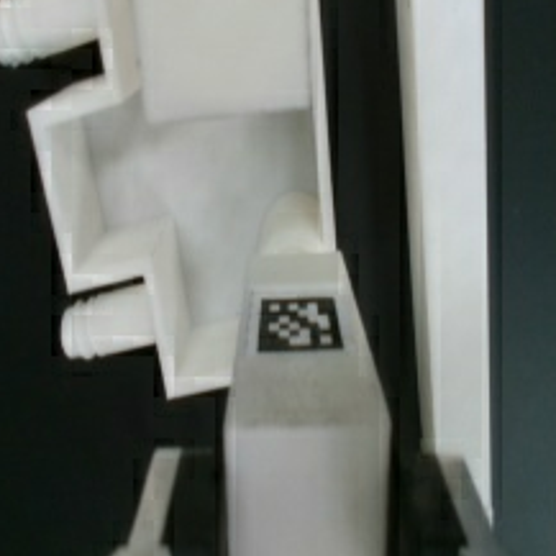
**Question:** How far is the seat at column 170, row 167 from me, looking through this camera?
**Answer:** 16.1 cm

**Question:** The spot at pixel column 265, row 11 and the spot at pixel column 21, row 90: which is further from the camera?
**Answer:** the spot at pixel column 21, row 90

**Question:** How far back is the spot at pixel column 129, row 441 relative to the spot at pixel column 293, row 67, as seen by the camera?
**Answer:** 8.3 cm

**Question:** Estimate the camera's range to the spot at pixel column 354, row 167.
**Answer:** 16.2 cm

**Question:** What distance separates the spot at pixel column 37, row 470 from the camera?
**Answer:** 21.3 cm

